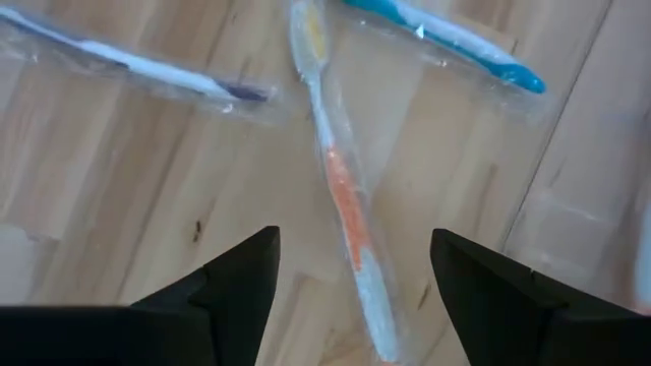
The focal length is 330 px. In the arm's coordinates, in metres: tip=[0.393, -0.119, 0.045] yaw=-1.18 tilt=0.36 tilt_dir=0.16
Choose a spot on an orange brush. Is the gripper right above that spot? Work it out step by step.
Orange brush: at (341, 198)
Where the gripper would land: (337, 220)
Gap right in the image: about 0.002 m
Gap up in the image: about 0.010 m
Image right, in the arm's axes = (cos(yaw), sin(yaw)) = (cos(-1.18), sin(-1.18)) = (0.381, -0.925)
Image up, in the arm's axes = (-sin(yaw), cos(yaw)) = (0.925, 0.381)
Move = gap right * image right + gap up * image up = 0.002 * (0.381, -0.925) + 0.010 * (0.925, 0.381) = (0.010, 0.002) m
New position = tip + move = (0.393, -0.119) + (0.010, 0.002) = (0.403, -0.117) m
Length of the move = sqrt(0.010^2 + 0.002^2) = 0.010 m
Lined up (within 0.02 m)? 0.010 < 0.02, so yes
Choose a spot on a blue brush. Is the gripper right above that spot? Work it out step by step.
Blue brush: at (458, 41)
Where the gripper would land: (337, 220)
Gap right in the image: about 0.059 m
Gap up in the image: about 0.088 m
Image right, in the arm's axes = (cos(yaw), sin(yaw)) = (cos(-1.18), sin(-1.18)) = (0.381, -0.925)
Image up, in the arm's axes = (-sin(yaw), cos(yaw)) = (0.925, 0.381)
Move = gap right * image right + gap up * image up = 0.059 * (0.381, -0.925) + 0.088 * (0.925, 0.381) = (0.104, -0.021) m
New position = tip + move = (0.393, -0.119) + (0.104, -0.021) = (0.497, -0.140) m
Length of the move = sqrt(0.104^2 + (-0.021)^2) = 0.106 m
Lined up (within 0.02 m)? 0.106 >= 0.02, so no
